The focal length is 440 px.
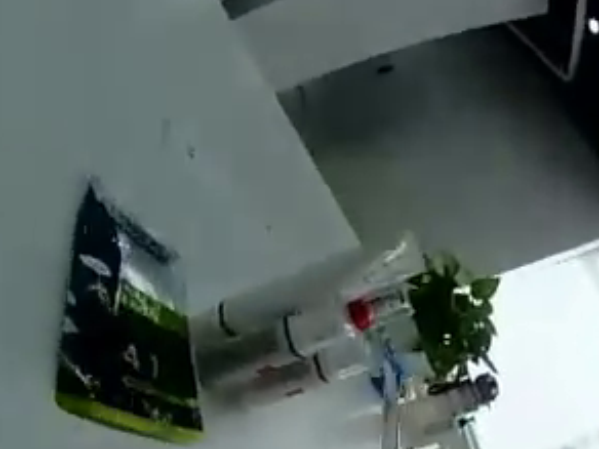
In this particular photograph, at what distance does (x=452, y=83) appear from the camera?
126.97 inches

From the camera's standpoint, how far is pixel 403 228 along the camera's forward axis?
2.79 metres

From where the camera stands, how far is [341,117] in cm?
338.6

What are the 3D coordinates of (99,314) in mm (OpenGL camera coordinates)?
(-119, -46, -232)

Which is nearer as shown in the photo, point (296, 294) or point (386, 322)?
point (296, 294)

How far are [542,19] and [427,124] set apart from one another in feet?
4.45

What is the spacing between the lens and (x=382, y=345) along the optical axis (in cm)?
99.4

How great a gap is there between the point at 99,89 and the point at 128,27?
130 millimetres

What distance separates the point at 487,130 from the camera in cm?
292.5

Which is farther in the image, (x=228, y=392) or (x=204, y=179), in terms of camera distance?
(x=204, y=179)

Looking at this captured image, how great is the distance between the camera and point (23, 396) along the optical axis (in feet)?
0.53

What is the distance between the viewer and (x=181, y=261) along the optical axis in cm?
36.0

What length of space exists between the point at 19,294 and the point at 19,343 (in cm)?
2.5

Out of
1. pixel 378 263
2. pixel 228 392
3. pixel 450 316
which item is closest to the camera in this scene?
pixel 378 263

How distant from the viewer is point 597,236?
7.565 feet

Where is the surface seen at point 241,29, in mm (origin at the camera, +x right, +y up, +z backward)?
(-396, 1200, -2465)

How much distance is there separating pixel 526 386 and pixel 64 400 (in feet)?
8.21

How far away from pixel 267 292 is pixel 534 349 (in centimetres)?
240.1

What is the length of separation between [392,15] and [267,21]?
0.77m

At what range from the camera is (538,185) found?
8.535ft

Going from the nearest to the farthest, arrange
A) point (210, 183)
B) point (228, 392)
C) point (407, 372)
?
point (228, 392) < point (210, 183) < point (407, 372)

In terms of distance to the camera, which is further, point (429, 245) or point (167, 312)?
point (429, 245)

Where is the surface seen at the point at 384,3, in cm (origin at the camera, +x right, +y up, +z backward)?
(45.4, 140.9, -243.5)
